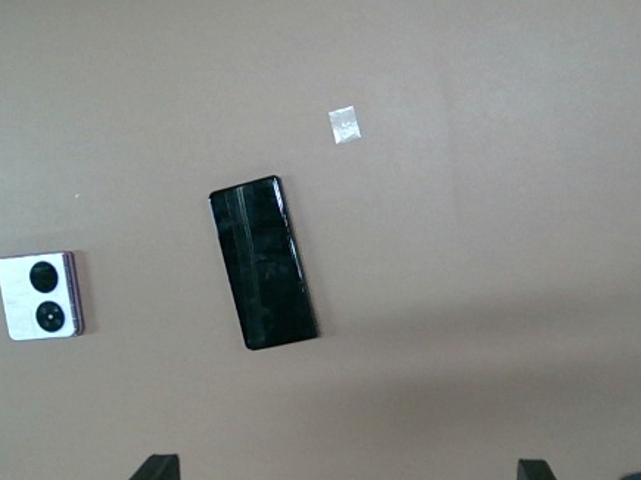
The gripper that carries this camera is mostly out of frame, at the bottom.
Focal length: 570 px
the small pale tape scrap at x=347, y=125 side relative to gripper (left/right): Left
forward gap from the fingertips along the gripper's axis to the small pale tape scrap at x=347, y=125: 37.0 cm
